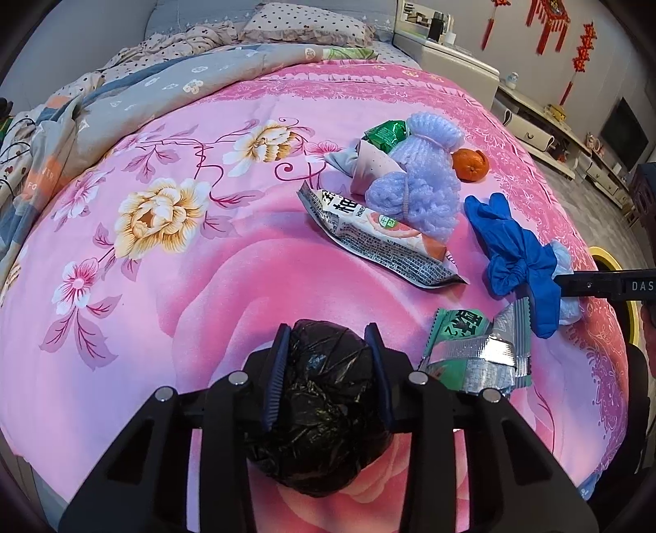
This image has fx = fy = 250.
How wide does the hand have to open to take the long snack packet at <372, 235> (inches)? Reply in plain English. Width-wise, the long snack packet at <372, 235> comes in at 1.3 in.
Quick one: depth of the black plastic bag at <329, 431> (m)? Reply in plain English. Along the camera's viewing axis, the black plastic bag at <329, 431> is 0.074 m out.
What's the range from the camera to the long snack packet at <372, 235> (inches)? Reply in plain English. The depth of the long snack packet at <372, 235> is 6.3 in.
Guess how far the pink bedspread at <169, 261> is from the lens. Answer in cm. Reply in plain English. Measured from the camera, the pink bedspread at <169, 261> is 16.3 cm away.
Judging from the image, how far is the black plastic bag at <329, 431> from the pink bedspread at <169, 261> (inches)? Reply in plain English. The real-world distance between the black plastic bag at <329, 431> and the pink bedspread at <169, 261> is approximately 6.4 in.
